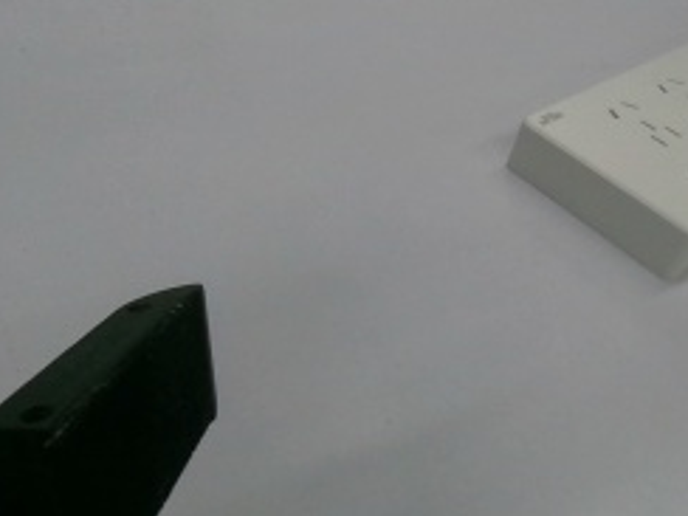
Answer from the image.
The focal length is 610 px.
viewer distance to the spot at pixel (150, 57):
0.299 m
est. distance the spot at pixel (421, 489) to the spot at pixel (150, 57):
0.235 m
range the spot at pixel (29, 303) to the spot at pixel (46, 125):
0.093 m
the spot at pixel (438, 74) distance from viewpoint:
0.315 m
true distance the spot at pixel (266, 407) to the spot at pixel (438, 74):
0.209 m
